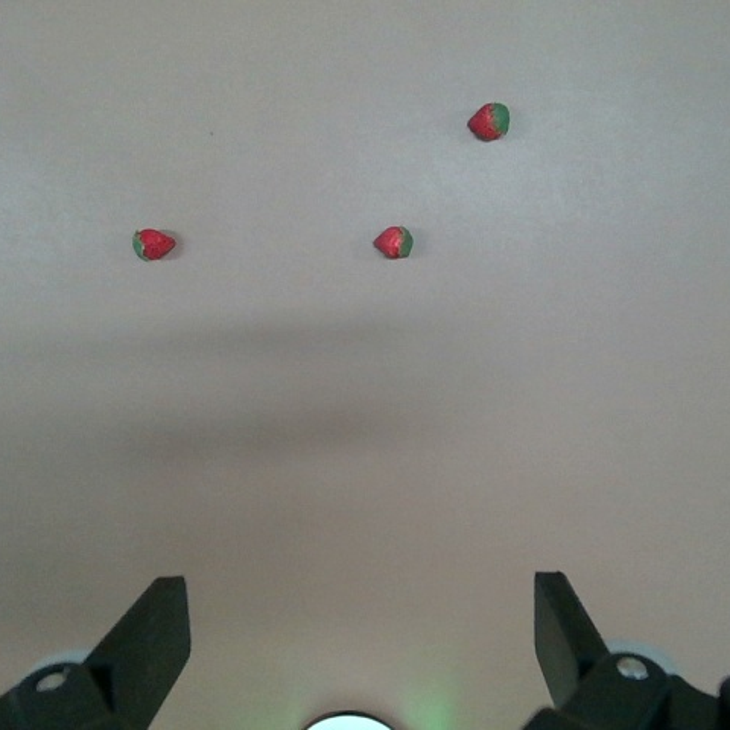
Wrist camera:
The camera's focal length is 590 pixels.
Depth reading at the small red strawberry at (490, 122)?
Estimated at 541 millimetres.
How wide is the small red strawberry at (490, 122) where the fingers would close on it?
Somewhere near 36 millimetres.
